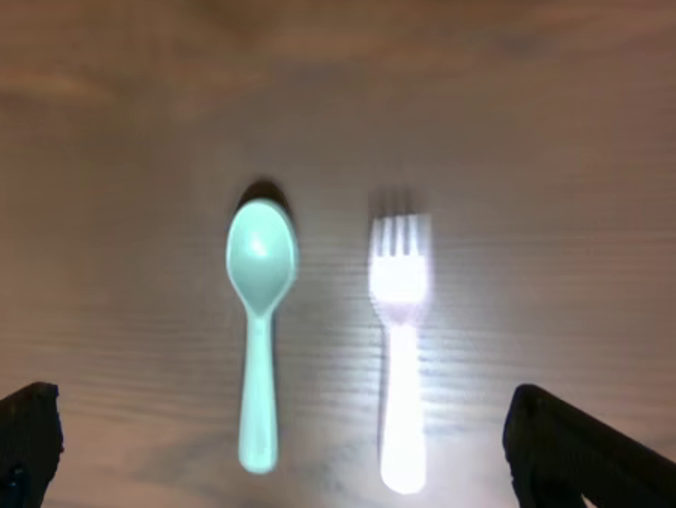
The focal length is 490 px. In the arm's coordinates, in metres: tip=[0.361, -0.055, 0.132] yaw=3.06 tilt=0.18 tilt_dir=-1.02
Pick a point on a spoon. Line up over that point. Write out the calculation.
Spoon: pixel (260, 313)
Going straight down, the gripper lands at: (306, 222)
Gap right in the image ≈ -0.019 m
Gap up in the image ≈ -0.045 m
Image right, in the arm's axes = (cos(yaw), sin(yaw)) = (cos(3.06), sin(3.06)) = (-0.997, 0.082)
Image up, in the arm's axes = (-sin(yaw), cos(yaw)) = (-0.082, -0.997)
Move = gap right × image right + gap up × image up = -0.019 × (-0.997, 0.082) + (-0.045) × (-0.082, -0.997) = (0.023, 0.043) m
New position = tip + move = (0.361, -0.055) + (0.023, 0.043) = (0.384, -0.012) m
Distance to move = √(0.023² + 0.043²) = 0.049 m
Lined up already (within 0.02 m)? 0.049 ≥ 0.02, so no
